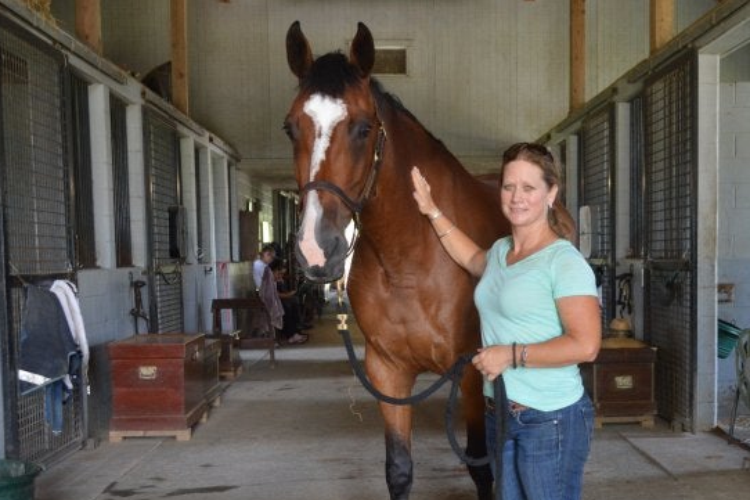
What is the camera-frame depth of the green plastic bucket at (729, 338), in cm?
642.2
